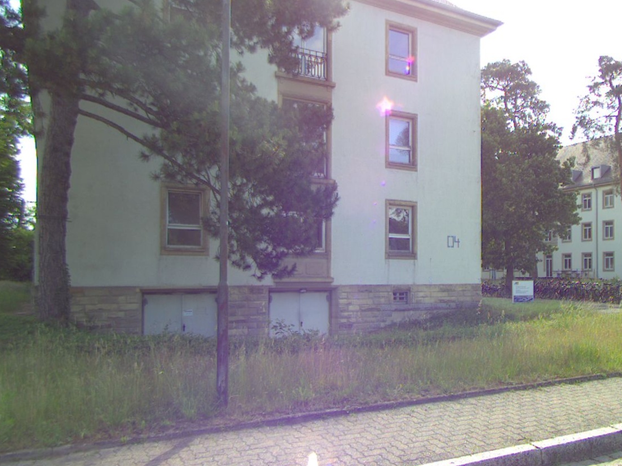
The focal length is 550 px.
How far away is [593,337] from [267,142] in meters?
6.17

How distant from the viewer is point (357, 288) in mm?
20918

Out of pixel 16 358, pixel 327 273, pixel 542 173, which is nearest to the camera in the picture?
pixel 16 358

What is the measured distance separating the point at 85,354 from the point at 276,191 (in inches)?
275

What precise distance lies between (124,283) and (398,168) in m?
11.0

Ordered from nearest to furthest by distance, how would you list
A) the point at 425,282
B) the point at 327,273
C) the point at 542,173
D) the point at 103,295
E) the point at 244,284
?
the point at 103,295 → the point at 244,284 → the point at 327,273 → the point at 425,282 → the point at 542,173

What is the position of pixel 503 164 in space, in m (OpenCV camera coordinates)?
(12.28, -4.19, 34.38)

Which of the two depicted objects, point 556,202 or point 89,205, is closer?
point 89,205

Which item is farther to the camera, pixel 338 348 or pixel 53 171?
pixel 53 171

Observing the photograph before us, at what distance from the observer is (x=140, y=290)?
59.4ft

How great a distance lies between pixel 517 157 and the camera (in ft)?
116

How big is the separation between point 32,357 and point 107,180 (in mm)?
10901

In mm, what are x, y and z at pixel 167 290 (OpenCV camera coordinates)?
(-4629, 1814, 18439)

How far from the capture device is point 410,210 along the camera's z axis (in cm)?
2209

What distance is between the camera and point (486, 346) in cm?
897

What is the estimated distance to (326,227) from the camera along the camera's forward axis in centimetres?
2044

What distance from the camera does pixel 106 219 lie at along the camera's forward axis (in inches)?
686

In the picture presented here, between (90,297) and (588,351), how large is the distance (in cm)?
1408

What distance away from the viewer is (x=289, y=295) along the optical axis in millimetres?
20129

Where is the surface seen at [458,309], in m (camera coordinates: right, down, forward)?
(6.02, 2.96, 21.81)

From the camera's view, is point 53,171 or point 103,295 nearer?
point 53,171

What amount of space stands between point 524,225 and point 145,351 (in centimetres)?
3583

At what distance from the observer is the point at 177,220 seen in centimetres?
1845
